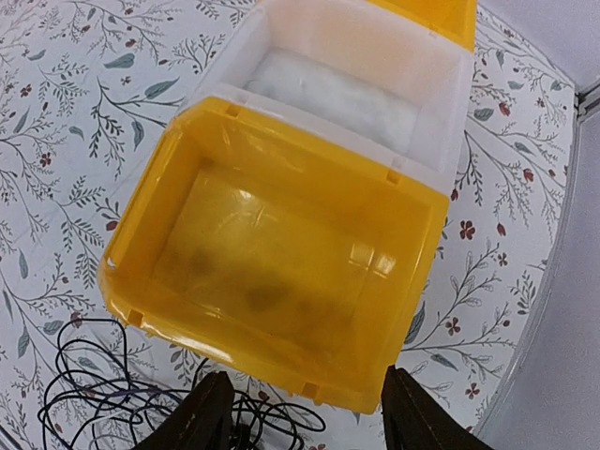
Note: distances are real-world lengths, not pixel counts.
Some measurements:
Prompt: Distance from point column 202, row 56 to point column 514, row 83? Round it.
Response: 33 cm

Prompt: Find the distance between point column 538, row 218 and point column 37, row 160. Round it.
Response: 47 cm

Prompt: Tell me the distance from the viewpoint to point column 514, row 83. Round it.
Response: 29 cm

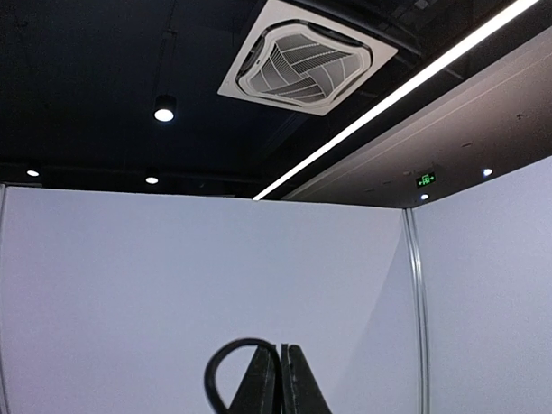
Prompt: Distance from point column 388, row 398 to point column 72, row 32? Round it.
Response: 306 cm

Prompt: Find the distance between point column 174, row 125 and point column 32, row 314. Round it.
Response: 317 cm

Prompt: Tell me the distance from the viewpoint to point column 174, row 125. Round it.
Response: 335 cm

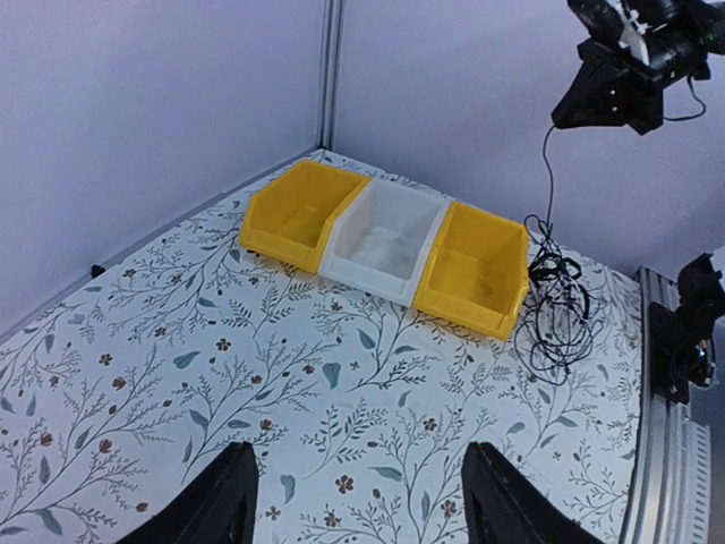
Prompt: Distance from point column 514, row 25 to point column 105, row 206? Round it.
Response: 71 cm

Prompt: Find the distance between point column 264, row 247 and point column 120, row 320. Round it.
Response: 21 cm

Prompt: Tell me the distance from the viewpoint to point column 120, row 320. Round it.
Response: 41 cm

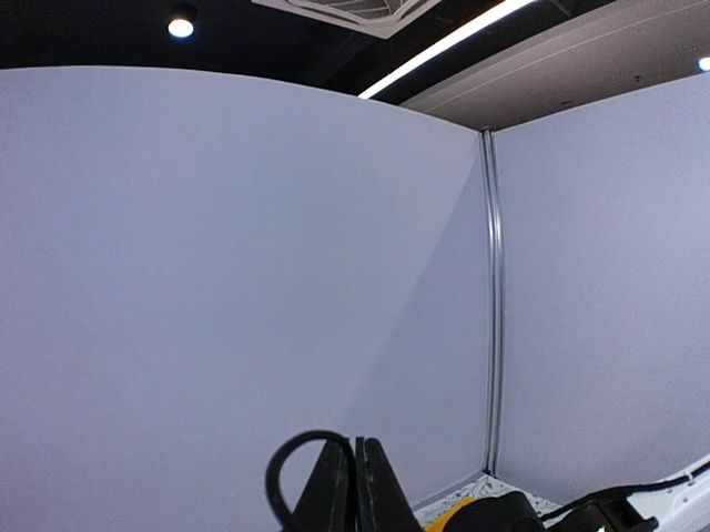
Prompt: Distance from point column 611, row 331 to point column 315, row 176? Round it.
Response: 69 cm

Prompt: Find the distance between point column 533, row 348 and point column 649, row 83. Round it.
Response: 266 cm

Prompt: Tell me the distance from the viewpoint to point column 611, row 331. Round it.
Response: 67 cm

